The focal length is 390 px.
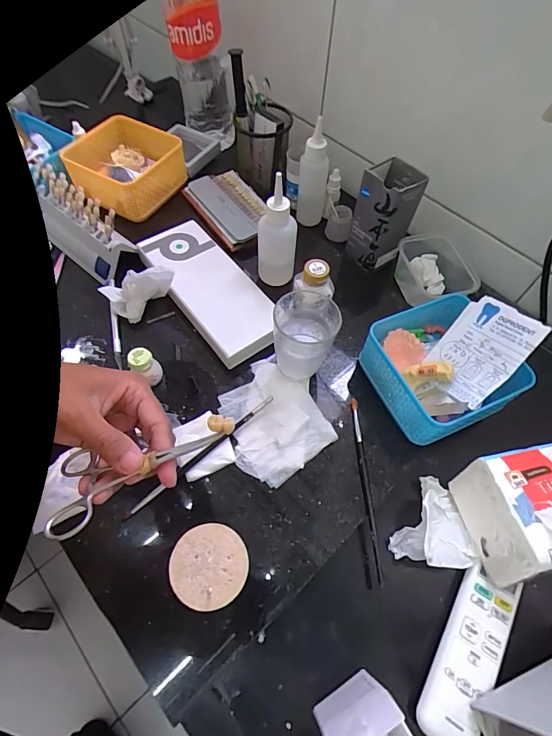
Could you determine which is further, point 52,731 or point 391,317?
point 52,731

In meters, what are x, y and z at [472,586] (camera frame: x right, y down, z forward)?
(0.179, 0.199, 0.353)

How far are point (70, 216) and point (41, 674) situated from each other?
100.7 cm

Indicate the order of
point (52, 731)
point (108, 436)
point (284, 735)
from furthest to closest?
1. point (52, 731)
2. point (284, 735)
3. point (108, 436)

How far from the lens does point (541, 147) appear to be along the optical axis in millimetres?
486

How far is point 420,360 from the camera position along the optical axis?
0.439 m

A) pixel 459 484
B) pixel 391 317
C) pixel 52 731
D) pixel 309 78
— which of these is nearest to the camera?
pixel 459 484

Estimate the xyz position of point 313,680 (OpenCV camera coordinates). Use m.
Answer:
(0.032, 0.269, 0.333)

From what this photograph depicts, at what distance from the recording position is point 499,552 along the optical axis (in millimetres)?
340

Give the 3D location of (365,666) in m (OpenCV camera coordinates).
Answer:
(0.077, 0.257, 0.334)

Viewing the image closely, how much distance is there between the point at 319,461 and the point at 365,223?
1.037 feet

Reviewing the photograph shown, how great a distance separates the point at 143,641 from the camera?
1.061ft

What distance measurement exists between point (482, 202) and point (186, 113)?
1.735ft

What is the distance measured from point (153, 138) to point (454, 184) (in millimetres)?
469

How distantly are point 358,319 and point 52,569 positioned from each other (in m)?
1.018

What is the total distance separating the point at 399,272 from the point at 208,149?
1.301 feet

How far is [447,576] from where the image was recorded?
1.234ft

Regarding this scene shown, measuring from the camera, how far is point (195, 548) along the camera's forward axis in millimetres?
351

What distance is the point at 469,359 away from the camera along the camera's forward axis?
40.8 centimetres

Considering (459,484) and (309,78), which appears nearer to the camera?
(459,484)

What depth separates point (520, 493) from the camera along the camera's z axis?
0.328 metres

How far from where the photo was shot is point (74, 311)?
0.494 meters
